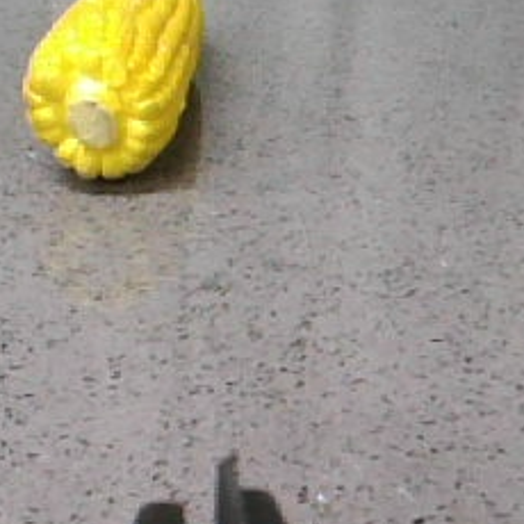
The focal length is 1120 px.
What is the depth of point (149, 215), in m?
0.346
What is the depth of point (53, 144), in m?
0.356
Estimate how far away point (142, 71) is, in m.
0.349
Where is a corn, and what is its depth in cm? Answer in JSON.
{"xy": [117, 67], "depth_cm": 34.4}
